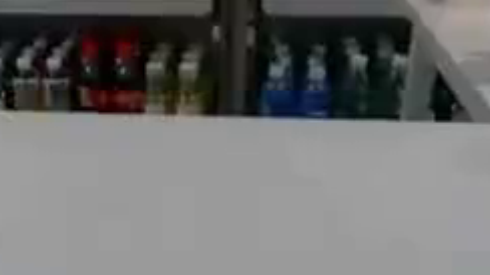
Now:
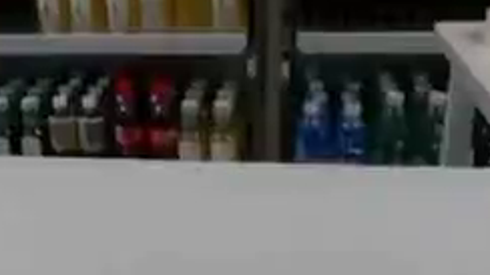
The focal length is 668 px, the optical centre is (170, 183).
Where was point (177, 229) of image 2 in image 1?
[134, 180]
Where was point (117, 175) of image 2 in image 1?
[76, 128]
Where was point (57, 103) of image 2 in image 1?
[21, 65]
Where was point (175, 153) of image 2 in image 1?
[141, 112]
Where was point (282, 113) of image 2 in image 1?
[247, 77]
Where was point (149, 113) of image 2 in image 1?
[114, 75]
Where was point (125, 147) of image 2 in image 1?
[90, 109]
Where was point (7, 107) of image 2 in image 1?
out of view
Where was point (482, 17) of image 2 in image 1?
out of view
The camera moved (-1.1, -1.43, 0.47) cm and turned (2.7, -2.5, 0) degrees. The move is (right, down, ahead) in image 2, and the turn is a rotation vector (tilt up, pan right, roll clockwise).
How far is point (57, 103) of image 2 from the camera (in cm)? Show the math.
Same point in image 1: (21, 65)
Lens distortion: small
Without the rotation = (21, 65) rotated by (-2.7, 2.5, 0) degrees = (52, 98)
Shift in x = 52 − 57 = -5 px, too small to triangulate
Depth ≈ 145.4 cm
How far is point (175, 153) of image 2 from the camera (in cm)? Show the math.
Same point in image 1: (141, 112)
Lens distortion: small
Without the rotation = (141, 112) rotated by (-2.7, 2.5, 0) degrees = (170, 144)
Shift in y = 144 − 153 = -9 px, too small to triangulate
Depth ≈ 144.5 cm
